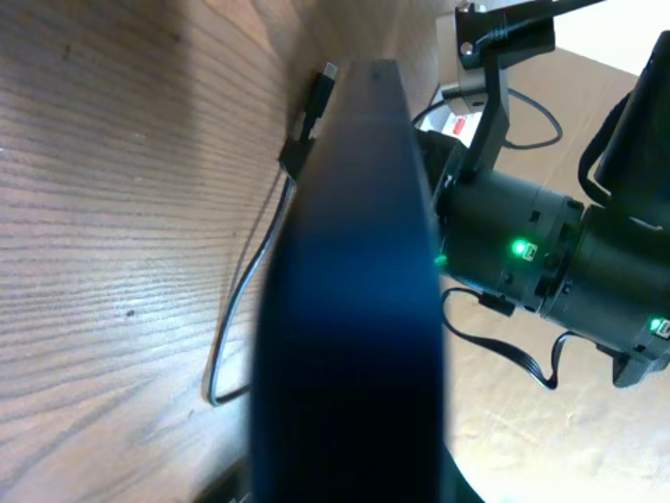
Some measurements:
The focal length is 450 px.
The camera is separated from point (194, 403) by 12.7 in.
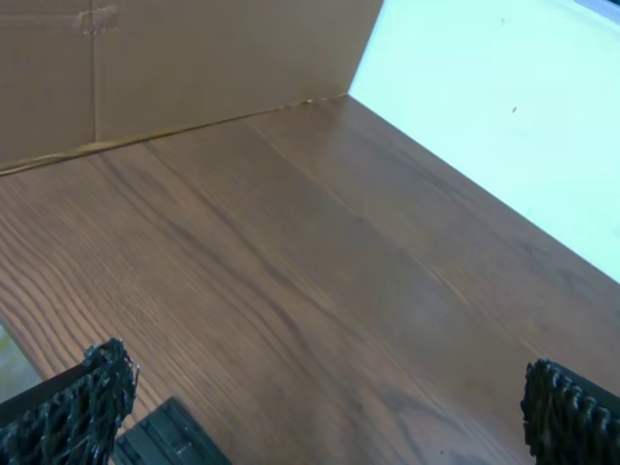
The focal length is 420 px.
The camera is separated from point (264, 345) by 17.8 in.
